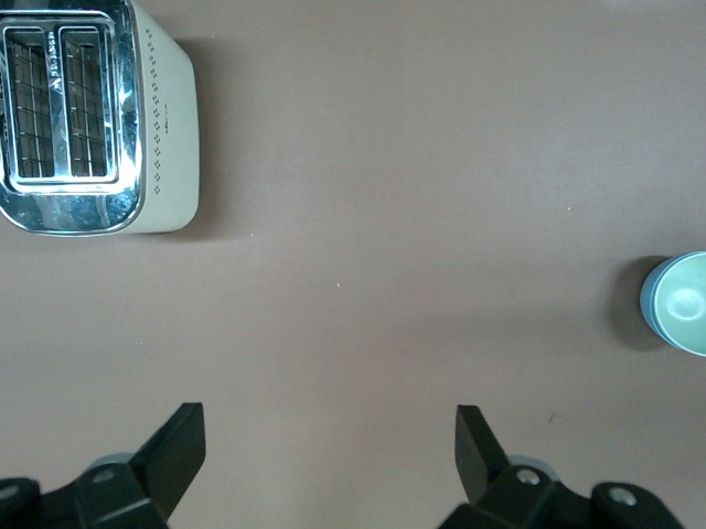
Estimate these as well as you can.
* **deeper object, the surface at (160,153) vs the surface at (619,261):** the surface at (619,261)
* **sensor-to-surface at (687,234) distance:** 60.2 centimeters
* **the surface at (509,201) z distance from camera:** 59.7 centimeters
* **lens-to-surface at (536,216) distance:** 59.9 centimeters
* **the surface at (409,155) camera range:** 59.0 centimeters
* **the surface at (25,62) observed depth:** 43.1 centimeters
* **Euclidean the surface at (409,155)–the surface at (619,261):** 33.6 centimeters
